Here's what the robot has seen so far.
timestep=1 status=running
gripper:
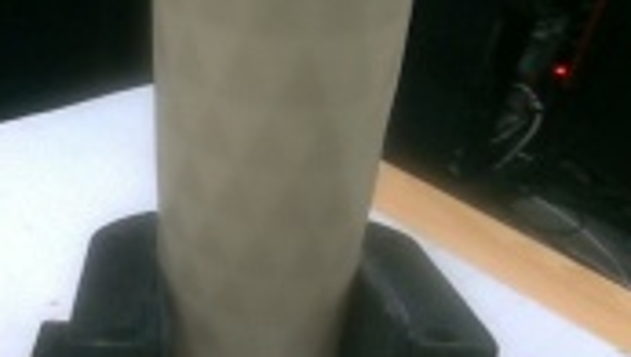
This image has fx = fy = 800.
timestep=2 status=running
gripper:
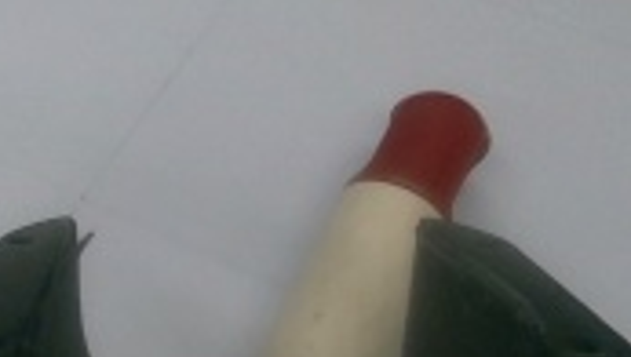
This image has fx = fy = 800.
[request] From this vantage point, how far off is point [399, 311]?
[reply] 15.1 centimeters.
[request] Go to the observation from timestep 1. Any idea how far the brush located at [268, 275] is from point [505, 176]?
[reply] ~200.8 centimeters
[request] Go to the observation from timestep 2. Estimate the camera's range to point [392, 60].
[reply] 21.2 centimeters.
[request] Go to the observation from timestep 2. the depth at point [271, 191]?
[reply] Around 18.4 centimeters.
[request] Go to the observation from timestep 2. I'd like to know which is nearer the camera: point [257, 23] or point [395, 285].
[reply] Point [395, 285], by the look of it.
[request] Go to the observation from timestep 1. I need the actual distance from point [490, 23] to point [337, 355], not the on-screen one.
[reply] About 169.9 centimeters.
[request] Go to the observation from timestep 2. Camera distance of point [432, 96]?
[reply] Maybe 17.5 centimeters.
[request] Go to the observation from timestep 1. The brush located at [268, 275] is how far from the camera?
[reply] Its depth is about 8.0 centimeters.
